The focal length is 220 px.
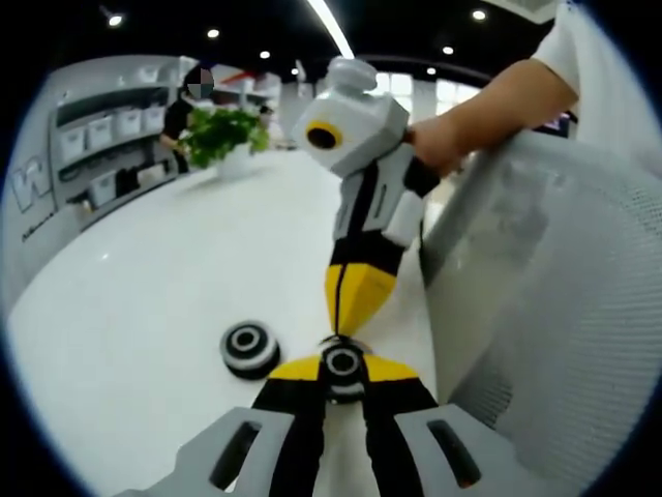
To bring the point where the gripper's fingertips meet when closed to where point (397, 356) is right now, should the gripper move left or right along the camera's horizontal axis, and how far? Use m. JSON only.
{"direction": "right", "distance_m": 0.040}

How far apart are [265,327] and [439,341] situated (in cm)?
13.8

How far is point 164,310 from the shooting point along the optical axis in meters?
0.173

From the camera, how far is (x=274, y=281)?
21.9 cm

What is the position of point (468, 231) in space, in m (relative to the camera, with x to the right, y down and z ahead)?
(0.139, -0.024, 0.204)

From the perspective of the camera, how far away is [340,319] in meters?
0.131

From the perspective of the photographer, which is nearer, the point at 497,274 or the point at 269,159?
the point at 497,274

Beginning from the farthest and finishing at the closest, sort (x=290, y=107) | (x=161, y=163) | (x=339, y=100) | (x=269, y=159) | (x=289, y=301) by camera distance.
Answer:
(x=290, y=107) → (x=161, y=163) → (x=269, y=159) → (x=289, y=301) → (x=339, y=100)

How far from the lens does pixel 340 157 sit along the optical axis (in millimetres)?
152

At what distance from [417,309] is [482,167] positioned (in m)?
0.178

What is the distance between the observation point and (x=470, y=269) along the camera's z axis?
181 millimetres

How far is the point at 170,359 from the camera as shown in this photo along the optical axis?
126mm

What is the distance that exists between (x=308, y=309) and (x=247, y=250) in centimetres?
13.7

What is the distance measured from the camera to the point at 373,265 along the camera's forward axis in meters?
0.123

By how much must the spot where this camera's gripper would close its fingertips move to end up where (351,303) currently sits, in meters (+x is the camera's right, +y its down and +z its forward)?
(0.005, -0.030, 0.009)

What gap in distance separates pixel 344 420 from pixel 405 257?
0.638 feet

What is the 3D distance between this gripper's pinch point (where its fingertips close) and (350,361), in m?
0.010

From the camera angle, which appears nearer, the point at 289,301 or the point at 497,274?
the point at 497,274

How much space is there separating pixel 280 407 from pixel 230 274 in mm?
195

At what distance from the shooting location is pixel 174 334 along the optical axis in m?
0.149

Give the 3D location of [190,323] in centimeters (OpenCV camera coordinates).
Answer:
(-13.5, 6.4, 16.3)

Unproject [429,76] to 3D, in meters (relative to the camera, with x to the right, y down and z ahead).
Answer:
(2.034, -3.920, 3.332)

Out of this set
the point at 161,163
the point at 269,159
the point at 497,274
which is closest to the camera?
the point at 497,274

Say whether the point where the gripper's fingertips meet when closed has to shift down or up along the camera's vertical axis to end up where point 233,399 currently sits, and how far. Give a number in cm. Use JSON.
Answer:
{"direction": "down", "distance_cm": 3.7}

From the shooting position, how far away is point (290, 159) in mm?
1052

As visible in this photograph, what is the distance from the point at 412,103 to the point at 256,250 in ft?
16.592

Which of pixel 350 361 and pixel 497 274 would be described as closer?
pixel 350 361
